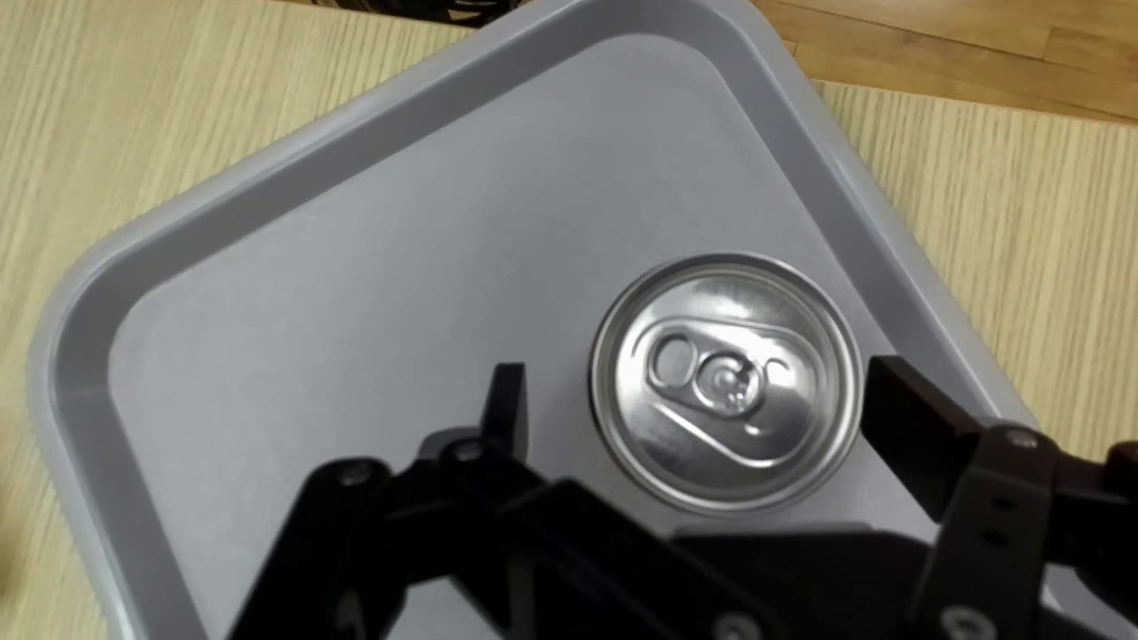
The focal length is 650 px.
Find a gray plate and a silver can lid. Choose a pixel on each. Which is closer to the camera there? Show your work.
Gray plate: pixel (278, 330), depth ≈ 25.0 cm
Silver can lid: pixel (725, 372), depth ≈ 17.3 cm
Compare the depths: 17.3 < 25.0
Closer to the camera: silver can lid
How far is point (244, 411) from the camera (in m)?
0.25
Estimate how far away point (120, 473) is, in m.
0.24
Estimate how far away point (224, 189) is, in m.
0.25
